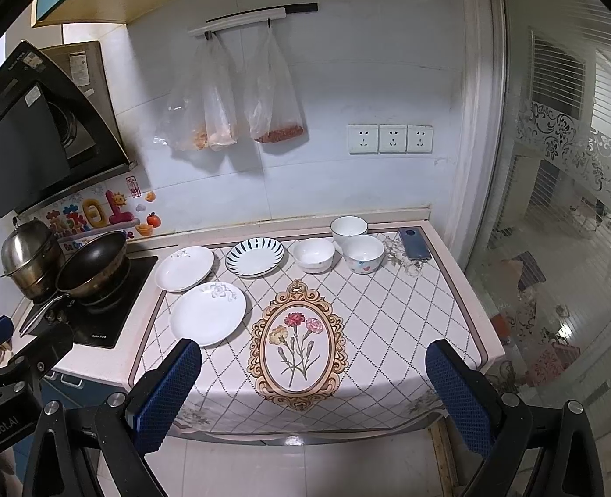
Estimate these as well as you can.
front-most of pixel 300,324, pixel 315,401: Pixel 315,401.
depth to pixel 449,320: 556 mm.
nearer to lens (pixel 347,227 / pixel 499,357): Pixel 499,357.
